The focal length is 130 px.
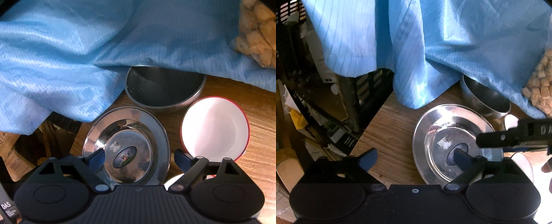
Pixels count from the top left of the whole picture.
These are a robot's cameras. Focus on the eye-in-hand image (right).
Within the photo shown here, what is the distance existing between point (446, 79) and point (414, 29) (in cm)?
15.7

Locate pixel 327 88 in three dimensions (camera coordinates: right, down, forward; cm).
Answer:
(-20.1, -7.1, 24.3)

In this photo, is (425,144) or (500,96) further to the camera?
(500,96)

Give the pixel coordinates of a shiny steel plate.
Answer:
[441,131]

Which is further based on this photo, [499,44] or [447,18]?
[499,44]

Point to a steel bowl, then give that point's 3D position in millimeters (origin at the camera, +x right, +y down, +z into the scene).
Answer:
(483,98), at (142, -44, 246)

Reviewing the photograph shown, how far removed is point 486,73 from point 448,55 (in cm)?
8.3

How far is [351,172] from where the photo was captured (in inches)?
2.77

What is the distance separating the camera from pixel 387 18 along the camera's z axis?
92mm

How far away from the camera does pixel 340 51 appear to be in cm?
7.0

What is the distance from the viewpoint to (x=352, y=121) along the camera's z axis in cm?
19.4

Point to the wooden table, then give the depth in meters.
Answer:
(393, 131), 0.182 meters

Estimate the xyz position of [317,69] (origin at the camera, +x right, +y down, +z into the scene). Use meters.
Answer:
(-0.216, -0.110, 0.211)

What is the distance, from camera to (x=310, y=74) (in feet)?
0.825

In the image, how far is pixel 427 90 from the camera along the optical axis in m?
0.214

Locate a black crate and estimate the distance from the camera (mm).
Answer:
[372, 89], 227 mm

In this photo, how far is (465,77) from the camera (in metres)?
0.229

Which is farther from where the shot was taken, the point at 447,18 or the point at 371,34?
the point at 447,18

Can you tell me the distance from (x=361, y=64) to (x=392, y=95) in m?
0.124

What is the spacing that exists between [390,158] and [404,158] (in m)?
0.019

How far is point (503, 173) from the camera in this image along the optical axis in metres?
0.062
